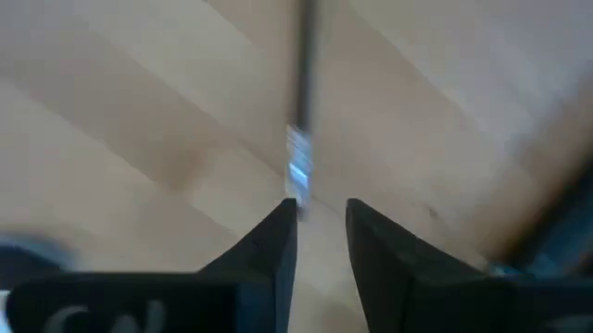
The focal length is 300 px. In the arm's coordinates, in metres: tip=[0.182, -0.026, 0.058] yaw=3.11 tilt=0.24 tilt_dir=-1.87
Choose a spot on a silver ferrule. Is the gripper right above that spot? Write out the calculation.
Silver ferrule: at (296, 171)
Where the gripper would land: (302, 176)
Gap right in the image ~ -0.003 m
Gap up in the image ~ 0.004 m
Image right, in the arm's axes = (cos(yaw), sin(yaw)) = (cos(3.11), sin(3.11)) = (-1.000, 0.032)
Image up, in the arm's axes = (-sin(yaw), cos(yaw)) = (-0.032, -1.000)
Move = gap right * image right + gap up * image up = -0.003 * (-1.000, 0.032) + 0.004 * (-0.032, -1.000) = (0.003, -0.004) m
New position = tip + move = (0.182, -0.026) + (0.003, -0.004) = (0.185, -0.030) m
Distance to move = sqrt(0.003**2 + (-0.004)**2) = 0.005 m
Lined up (within 0.02 m)? 0.005 < 0.02, so yes
